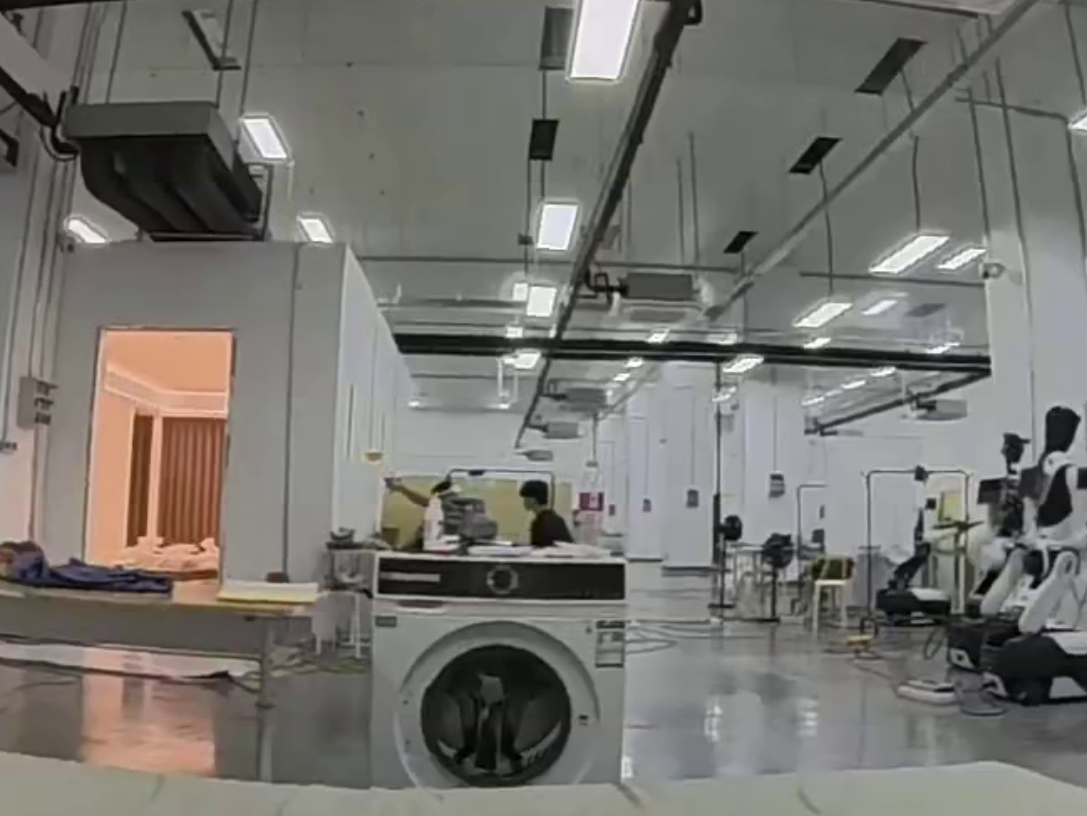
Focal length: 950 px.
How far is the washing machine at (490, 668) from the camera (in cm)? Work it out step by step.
Actual size ≈ 58.3 cm
Endpoints: (370, 668), (623, 668)
Size in pixels = 623 - 370 = 253 px
Distance = focal length * actual size / size in pixels = 950 * 58.3 / 253 = 218.9 cm
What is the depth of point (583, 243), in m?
8.373
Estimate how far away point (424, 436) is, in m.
8.379
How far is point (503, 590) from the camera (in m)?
2.147
